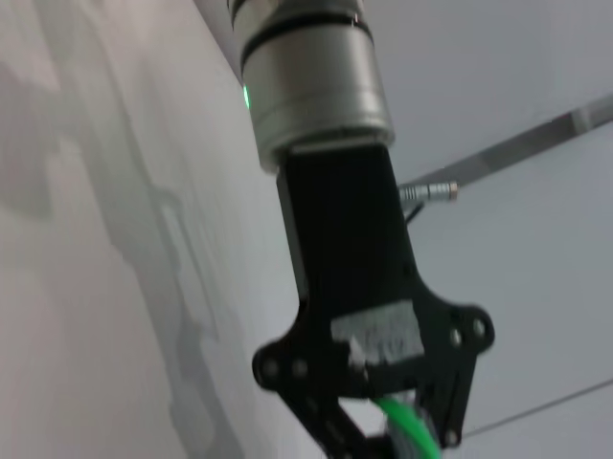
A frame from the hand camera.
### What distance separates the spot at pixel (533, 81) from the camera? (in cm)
86.8 cm.

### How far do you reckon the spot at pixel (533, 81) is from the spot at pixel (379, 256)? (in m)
0.767 m.

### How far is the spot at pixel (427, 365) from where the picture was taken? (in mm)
190 mm.

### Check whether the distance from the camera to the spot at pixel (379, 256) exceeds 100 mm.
Yep.

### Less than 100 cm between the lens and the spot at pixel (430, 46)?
Yep.

